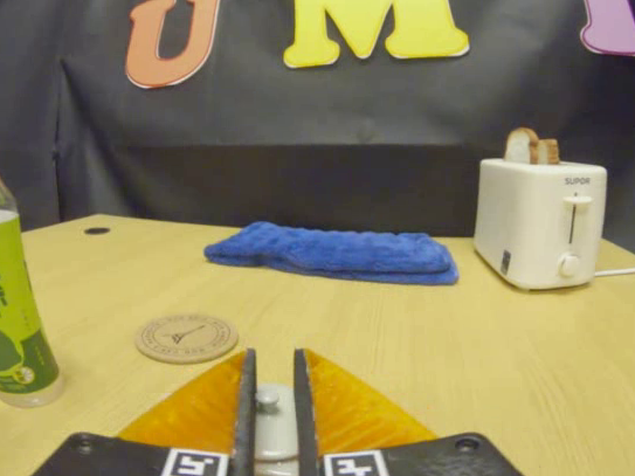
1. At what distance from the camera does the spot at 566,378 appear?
216 mm
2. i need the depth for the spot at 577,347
252 mm
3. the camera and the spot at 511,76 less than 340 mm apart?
no
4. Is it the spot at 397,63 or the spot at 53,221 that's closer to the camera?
the spot at 397,63
